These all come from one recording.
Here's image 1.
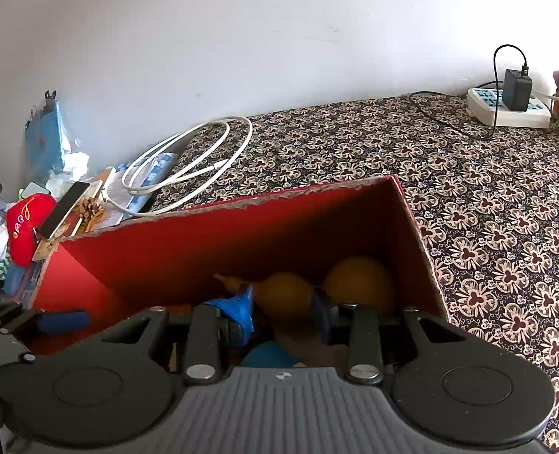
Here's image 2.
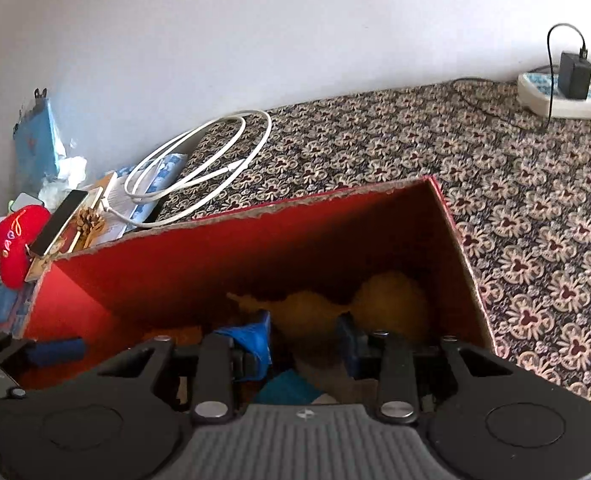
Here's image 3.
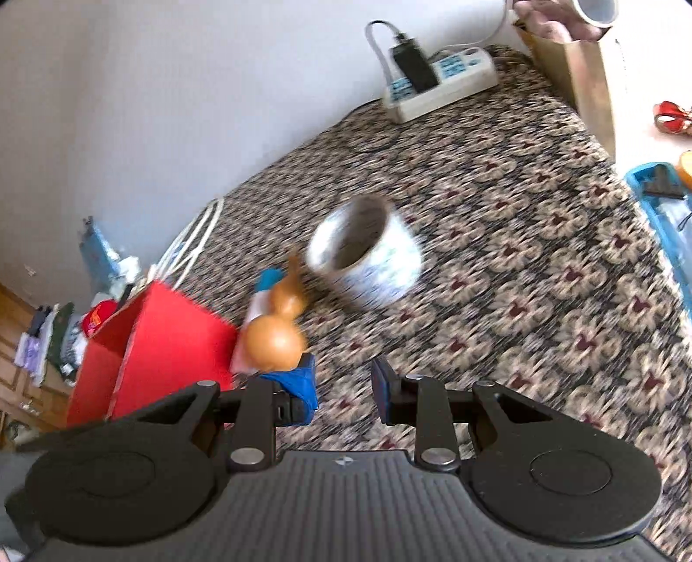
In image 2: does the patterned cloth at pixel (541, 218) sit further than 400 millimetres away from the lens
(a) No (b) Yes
(a) No
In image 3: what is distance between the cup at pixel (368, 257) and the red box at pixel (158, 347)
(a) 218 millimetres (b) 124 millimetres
(a) 218 millimetres
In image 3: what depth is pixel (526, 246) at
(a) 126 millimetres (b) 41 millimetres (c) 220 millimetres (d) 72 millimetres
(c) 220 millimetres
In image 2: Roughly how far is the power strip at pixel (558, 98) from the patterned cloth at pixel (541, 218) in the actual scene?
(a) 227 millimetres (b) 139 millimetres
(a) 227 millimetres
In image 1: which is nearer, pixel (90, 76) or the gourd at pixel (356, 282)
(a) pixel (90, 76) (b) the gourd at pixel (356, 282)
(b) the gourd at pixel (356, 282)
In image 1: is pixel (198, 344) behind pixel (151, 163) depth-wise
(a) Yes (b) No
(b) No
